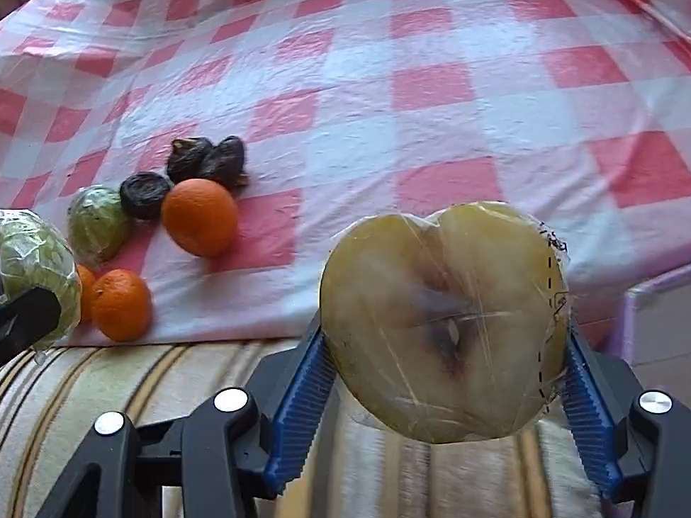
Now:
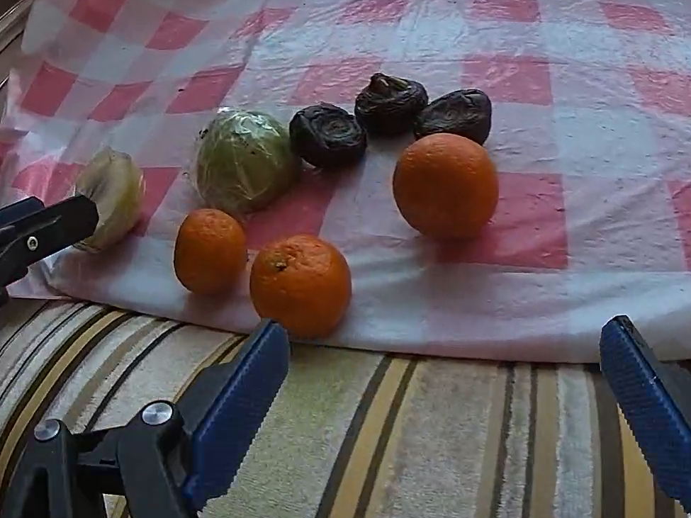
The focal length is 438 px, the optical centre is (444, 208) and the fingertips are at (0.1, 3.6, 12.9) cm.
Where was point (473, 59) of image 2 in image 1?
[263, 103]
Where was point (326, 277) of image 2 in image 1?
[127, 296]
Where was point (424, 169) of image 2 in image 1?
[172, 209]
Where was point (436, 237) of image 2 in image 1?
[205, 256]
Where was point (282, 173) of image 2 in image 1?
[119, 230]
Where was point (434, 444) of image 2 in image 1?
[176, 394]
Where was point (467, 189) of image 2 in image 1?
[200, 218]
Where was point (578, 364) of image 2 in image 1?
[294, 336]
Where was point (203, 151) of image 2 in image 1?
[69, 224]
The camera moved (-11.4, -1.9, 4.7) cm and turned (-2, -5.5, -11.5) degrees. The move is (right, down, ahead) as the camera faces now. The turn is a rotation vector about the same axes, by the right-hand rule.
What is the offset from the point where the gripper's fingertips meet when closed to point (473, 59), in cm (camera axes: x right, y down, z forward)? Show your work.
In image 1: (263, 103)
Lens distortion: too large to triangulate
Estimated depth ≈ 28.6 cm
Right of the camera ≈ 2.0 cm
Down from the camera ≈ -10.2 cm
From the fingertips = (right, down, depth) - fingertips = (2.0, -10.2, 28.6) - (0.1, 3.6, 12.9) = (1.9, -13.8, 15.7) cm
If I closed now, would that point be between the fingertips? no
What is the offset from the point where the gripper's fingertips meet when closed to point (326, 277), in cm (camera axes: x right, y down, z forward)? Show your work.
In image 1: (127, 296)
Lens distortion: too large to triangulate
Estimated depth ≈ 15.2 cm
Right of the camera = (x - centre x) · depth / focal length = (326 - 444) · 15.2 / 438 = -4.1 cm
Down from the camera = (y - centre y) · depth / focal length = (277 - 208) · 15.2 / 438 = 2.4 cm
From the fingertips = (right, down, depth) - fingertips = (-4.1, 2.4, 15.2) - (0.1, 3.6, 12.9) = (-4.2, -1.2, 2.3) cm
If I closed now, would that point be between the fingertips? no
